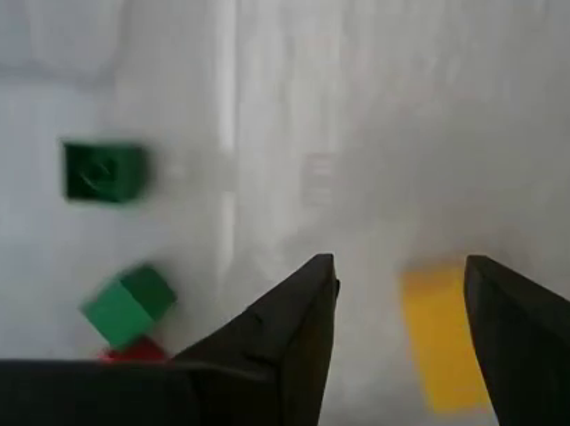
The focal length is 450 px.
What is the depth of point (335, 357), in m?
0.259
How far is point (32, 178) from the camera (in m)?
0.251
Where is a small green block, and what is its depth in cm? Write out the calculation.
Location: (106, 167)
Endpoints: (105, 143), (105, 201)
Apparent size = 201 - 143 = 58 px
Physical size ≈ 3.0 cm
Depth = focal length · physical size / apparent size = 450 · 3.0 / 58 = 23.3 cm
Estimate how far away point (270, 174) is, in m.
0.243
